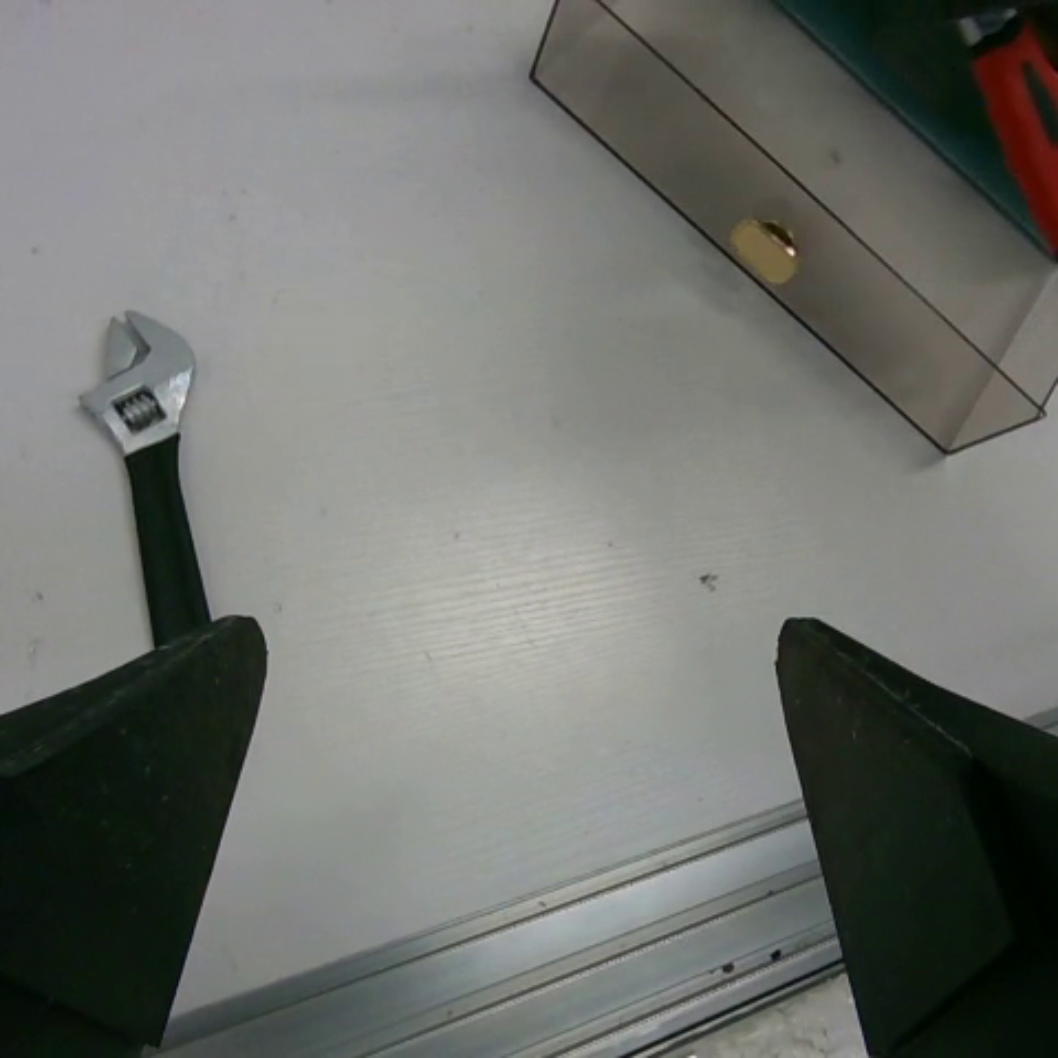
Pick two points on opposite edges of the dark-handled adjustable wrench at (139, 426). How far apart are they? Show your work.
True size ~ 13.6 cm
Opposite edges: (133, 311), (152, 630)
Apparent size = sqrt((152 - 133)**2 + (630 - 311)**2) = 320 px
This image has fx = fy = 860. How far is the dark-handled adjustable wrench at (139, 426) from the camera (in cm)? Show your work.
Distance from the camera = focal length * true size / apparent size = 860 * 13.6 / 320 = 36.5 cm
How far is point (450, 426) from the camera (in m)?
0.407
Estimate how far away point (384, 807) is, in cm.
36.0
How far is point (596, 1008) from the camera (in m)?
0.369
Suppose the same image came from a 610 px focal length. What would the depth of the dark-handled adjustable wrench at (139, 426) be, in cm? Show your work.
Distance from the camera = focal length * true size / apparent size = 610 * 13.6 / 320 = 25.9 cm
